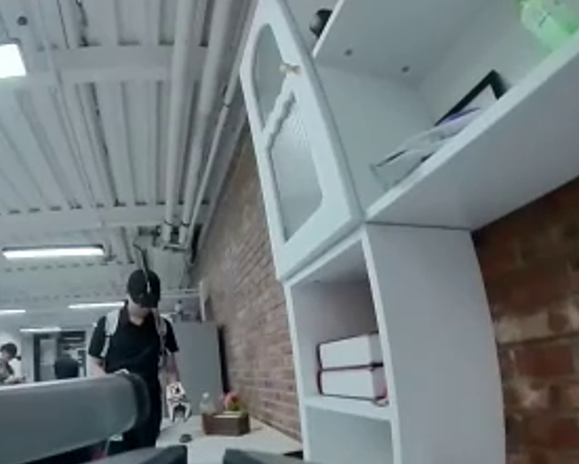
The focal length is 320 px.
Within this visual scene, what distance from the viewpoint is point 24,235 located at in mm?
2762

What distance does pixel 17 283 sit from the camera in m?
3.104

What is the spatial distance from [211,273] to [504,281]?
2796 millimetres

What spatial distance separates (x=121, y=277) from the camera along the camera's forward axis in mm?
3665

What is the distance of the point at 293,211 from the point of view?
653mm

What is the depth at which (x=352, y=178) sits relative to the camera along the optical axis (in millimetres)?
479

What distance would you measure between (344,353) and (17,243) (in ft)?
12.867

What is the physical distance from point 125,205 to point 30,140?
4.375ft

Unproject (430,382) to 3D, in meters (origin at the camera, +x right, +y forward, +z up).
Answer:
(0.197, 0.394, -0.190)

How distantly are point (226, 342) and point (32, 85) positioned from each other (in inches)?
91.89

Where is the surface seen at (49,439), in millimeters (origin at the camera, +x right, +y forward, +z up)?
(-83, 76, -72)

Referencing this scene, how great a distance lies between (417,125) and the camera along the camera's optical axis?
0.610m

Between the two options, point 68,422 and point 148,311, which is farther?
point 148,311

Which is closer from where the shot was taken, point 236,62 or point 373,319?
point 373,319

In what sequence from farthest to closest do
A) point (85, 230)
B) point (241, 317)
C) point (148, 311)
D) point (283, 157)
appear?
point (85, 230) → point (241, 317) → point (148, 311) → point (283, 157)

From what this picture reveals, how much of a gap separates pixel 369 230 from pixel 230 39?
145.4 cm

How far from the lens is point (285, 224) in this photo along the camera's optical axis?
2.248 ft

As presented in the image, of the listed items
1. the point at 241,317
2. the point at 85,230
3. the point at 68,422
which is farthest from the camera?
the point at 85,230

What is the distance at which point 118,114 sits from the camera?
2.120 metres

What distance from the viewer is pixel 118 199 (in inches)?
122.27

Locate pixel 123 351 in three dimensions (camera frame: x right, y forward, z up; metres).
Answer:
(-0.857, 1.420, -0.610)

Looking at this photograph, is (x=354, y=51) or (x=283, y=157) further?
(x=283, y=157)

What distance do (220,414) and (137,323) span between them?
670mm
